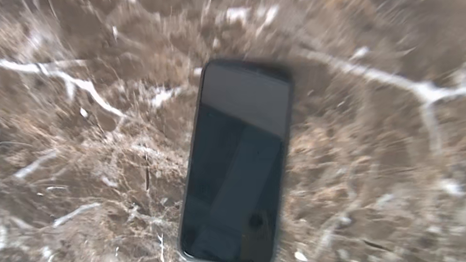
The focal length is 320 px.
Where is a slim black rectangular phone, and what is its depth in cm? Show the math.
Position in the image: (236, 163)
Edges: (190, 157), (284, 169)
Apparent size = √((284 − 190)² + (169 − 157)²) = 95 px
Real size ≈ 7.2 cm
Distance = focal length × real size / apparent size = 320 × 7.2 / 95 = 24.3 cm
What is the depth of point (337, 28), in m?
0.26
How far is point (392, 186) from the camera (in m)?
0.24
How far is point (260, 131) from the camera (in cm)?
24.6
